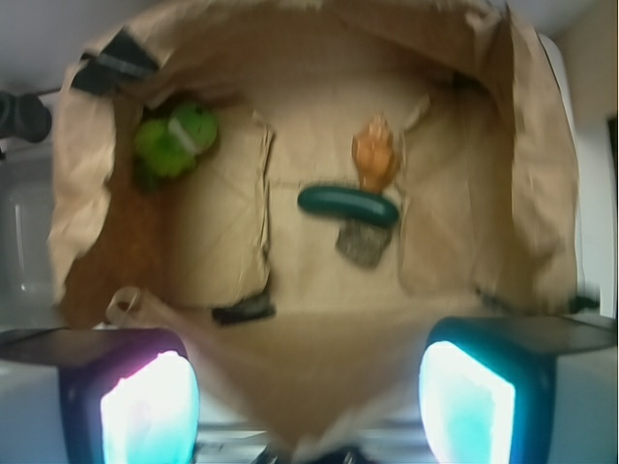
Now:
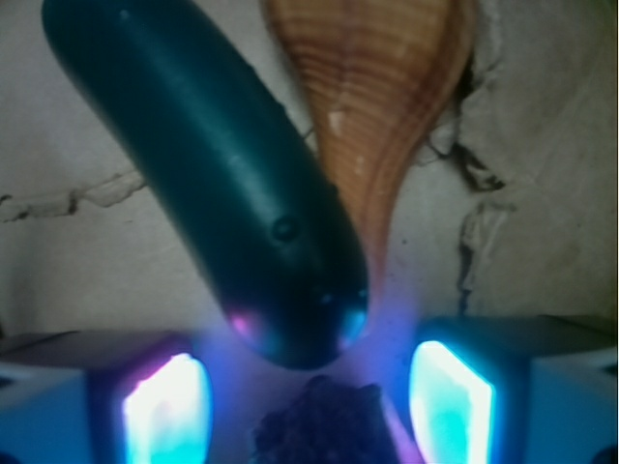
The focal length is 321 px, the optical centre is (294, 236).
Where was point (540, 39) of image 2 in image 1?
[430, 157]
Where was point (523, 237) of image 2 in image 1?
[414, 211]
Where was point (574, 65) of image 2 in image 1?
[442, 164]
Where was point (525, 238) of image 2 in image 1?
[414, 211]
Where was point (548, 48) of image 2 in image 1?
[433, 159]
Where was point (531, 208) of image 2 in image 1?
[418, 204]
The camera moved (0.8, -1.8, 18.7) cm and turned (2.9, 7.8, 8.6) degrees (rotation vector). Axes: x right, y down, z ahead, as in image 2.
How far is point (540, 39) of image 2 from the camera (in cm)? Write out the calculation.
Same point in image 1: (430, 157)
Lens distortion: too large to triangulate
Depth ≈ 6.0 cm
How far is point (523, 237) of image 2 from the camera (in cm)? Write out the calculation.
Same point in image 1: (414, 211)
Lens distortion: too large to triangulate
Depth ≈ 6.1 cm
